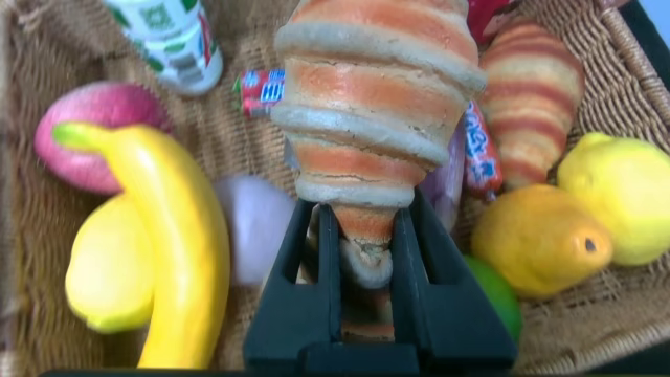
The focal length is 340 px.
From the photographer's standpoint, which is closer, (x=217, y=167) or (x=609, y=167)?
(x=609, y=167)

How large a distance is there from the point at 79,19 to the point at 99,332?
209 millimetres

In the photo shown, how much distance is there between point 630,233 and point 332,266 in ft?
0.703

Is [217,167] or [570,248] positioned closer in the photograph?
[570,248]

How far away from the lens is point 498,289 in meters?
0.186

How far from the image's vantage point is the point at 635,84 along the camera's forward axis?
235 millimetres

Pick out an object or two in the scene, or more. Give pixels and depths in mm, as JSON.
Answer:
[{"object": "white bottle", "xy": [172, 42], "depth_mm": 205}, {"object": "banana", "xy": [172, 236], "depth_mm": 163}, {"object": "bread roll", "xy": [374, 125], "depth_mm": 81}]

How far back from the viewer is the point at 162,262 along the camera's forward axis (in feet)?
0.552

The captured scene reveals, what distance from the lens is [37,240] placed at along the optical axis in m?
0.178

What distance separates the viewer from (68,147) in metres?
0.173

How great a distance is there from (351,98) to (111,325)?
186mm

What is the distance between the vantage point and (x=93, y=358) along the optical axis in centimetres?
19.6

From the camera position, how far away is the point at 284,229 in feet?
0.676

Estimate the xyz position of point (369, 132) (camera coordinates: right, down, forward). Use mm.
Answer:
(9, -14, 81)

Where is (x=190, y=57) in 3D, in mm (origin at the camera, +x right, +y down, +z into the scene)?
(-94, -89, 223)

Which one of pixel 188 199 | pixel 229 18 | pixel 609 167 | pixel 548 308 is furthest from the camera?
pixel 229 18

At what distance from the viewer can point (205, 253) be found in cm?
16.8

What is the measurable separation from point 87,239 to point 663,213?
0.321 meters
